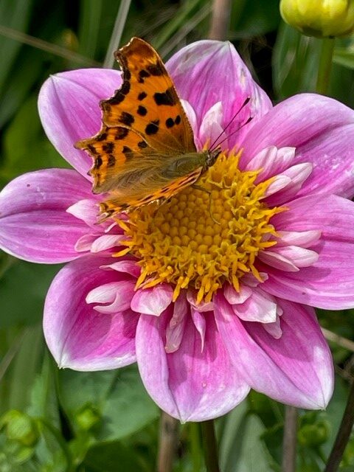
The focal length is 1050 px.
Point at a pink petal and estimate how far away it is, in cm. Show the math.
Pixel: (280, 355)
Opposite edges: (215, 310), (332, 391)
Size in the image = √((332 − 215)² + (391 − 310)²) = 142 px
Physical size ≈ 2.9 cm
Depth = focal length × physical size ÷ size in the image = 1050 × 2.9 ÷ 142 = 21.4 cm
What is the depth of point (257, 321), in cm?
22.0
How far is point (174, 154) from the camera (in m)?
0.235
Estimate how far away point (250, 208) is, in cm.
22.9
